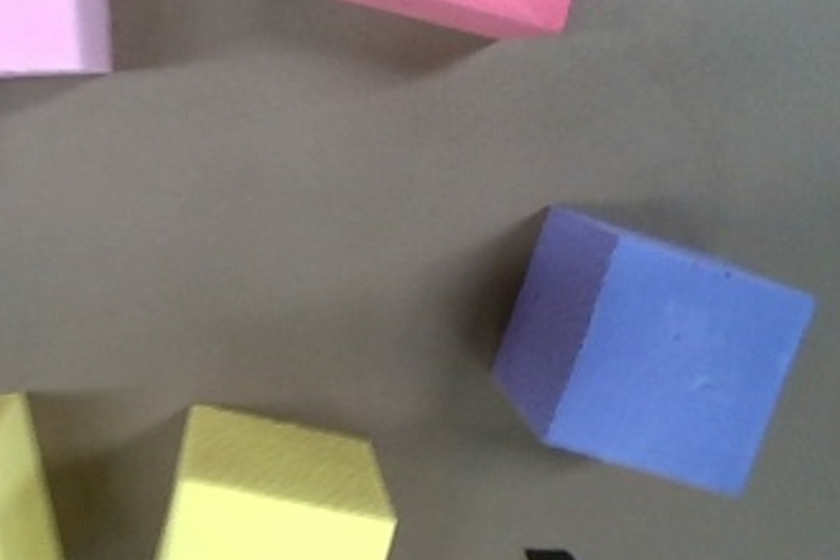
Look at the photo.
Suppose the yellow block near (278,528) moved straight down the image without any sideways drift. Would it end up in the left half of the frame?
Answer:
yes
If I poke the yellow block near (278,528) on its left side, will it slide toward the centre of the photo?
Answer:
yes
